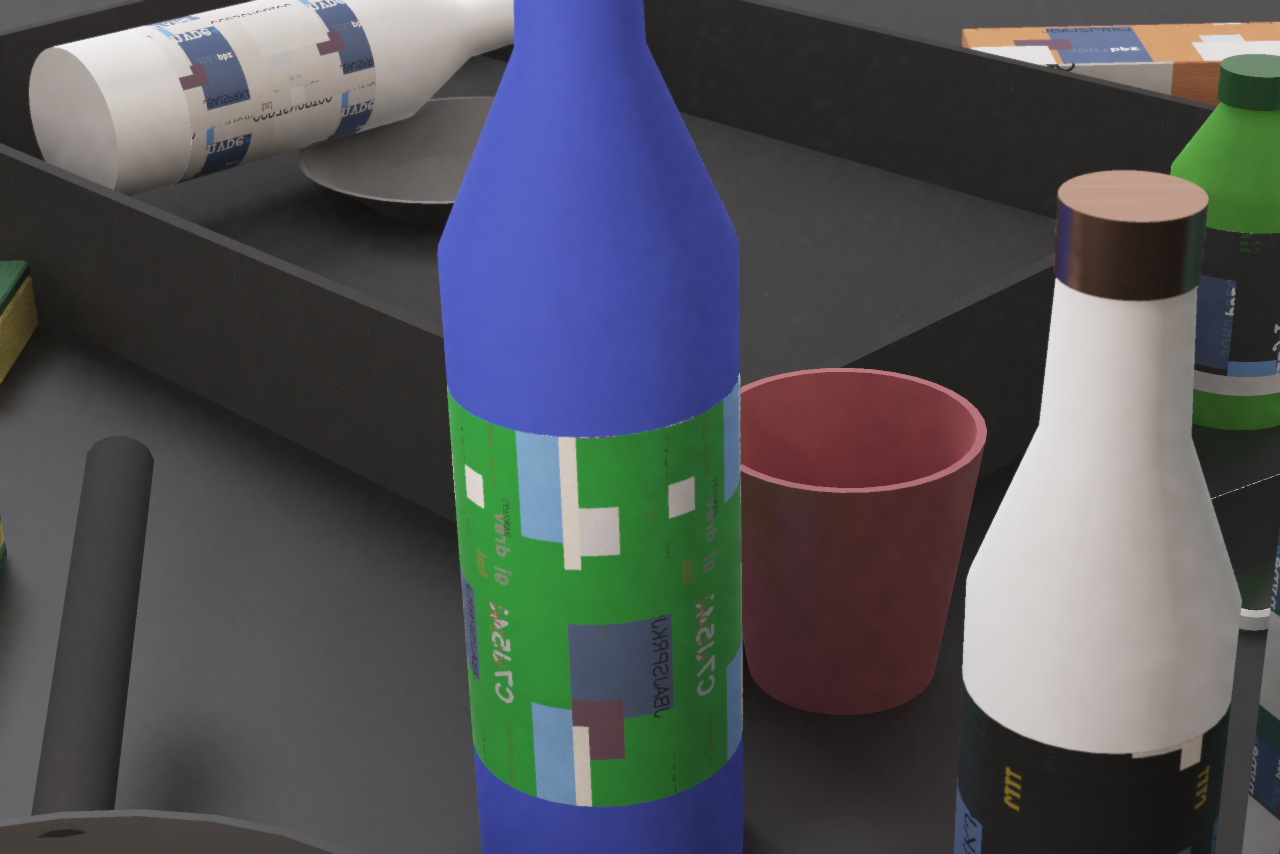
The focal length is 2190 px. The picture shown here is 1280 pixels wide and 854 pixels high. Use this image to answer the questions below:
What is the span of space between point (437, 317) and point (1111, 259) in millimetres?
569

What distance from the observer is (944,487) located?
0.651 metres

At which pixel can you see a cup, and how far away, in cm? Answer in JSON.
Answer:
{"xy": [851, 551], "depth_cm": 65.2}

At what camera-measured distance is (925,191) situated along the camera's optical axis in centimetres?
110.1

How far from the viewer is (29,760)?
68.0cm

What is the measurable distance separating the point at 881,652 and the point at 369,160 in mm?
552

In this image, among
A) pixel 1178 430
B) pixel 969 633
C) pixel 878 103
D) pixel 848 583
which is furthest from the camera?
pixel 878 103

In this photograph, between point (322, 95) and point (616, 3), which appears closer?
point (616, 3)

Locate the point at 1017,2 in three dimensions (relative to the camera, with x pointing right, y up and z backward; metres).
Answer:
(0.245, 0.275, -1.418)

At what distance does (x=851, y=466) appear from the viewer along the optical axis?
724mm

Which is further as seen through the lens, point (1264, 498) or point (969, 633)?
point (1264, 498)

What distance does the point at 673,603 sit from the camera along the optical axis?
56.2 cm

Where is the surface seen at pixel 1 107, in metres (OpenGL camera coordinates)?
(-0.337, 0.169, -1.154)

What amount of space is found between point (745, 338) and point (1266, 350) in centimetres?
22.0

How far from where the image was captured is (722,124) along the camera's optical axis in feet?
3.951

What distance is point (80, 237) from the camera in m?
0.945

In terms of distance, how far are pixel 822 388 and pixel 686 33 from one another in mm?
527

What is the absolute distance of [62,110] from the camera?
1.026 metres
